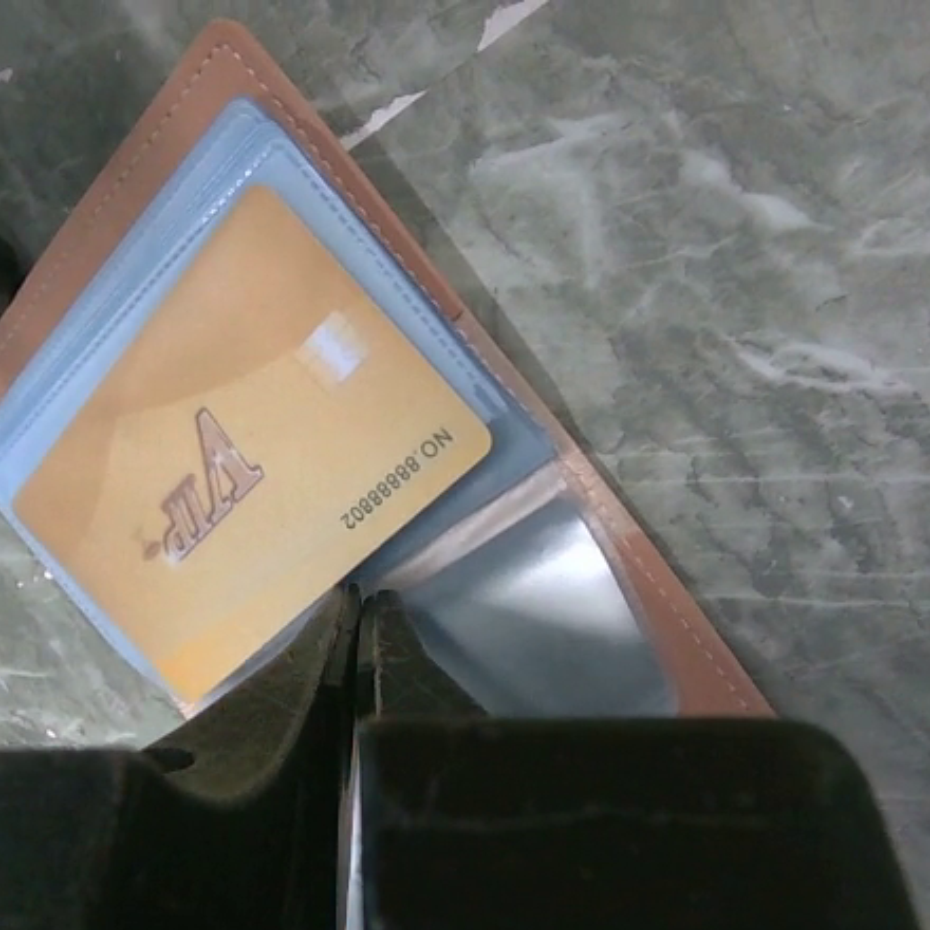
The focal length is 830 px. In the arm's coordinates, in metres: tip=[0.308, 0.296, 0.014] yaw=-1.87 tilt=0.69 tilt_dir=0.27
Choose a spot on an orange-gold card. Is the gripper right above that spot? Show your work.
Orange-gold card: pixel (269, 432)
Going straight down, the gripper lands at: (388, 586)
Error right in the picture ≈ -0.015 m
Error up in the picture ≈ 0.030 m
Picture right, in the arm's axes = (cos(yaw), sin(yaw)) = (cos(-1.87), sin(-1.87)) = (-0.295, -0.956)
Picture up, in the arm's axes = (-sin(yaw), cos(yaw)) = (0.956, -0.295)
Move = error right × picture right + error up × picture up = -0.015 × (-0.295, -0.956) + 0.030 × (0.956, -0.295) = (0.033, 0.005) m
New position = tip + move = (0.308, 0.296) + (0.033, 0.005) = (0.341, 0.301) m
Distance to move = √(0.033² + 0.005²) = 0.033 m
Lined up (within 0.02 m)? 0.033 ≥ 0.02, so no
